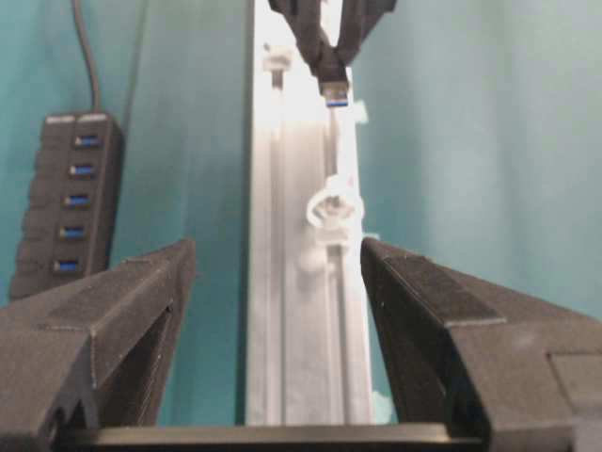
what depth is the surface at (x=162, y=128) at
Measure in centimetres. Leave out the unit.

38.8

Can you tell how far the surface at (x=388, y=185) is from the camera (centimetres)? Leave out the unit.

35.5

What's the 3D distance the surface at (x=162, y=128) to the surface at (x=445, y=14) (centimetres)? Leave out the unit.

20.7

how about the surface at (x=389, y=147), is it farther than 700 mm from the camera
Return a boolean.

False

